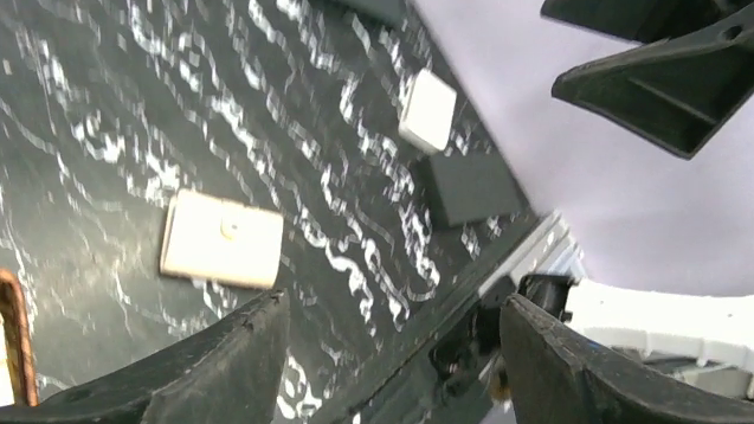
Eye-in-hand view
From the image, the width of the card holder located at 223,238 is estimated at 4in.
The card holder located at 223,238 lies at roughly 19in from the camera.
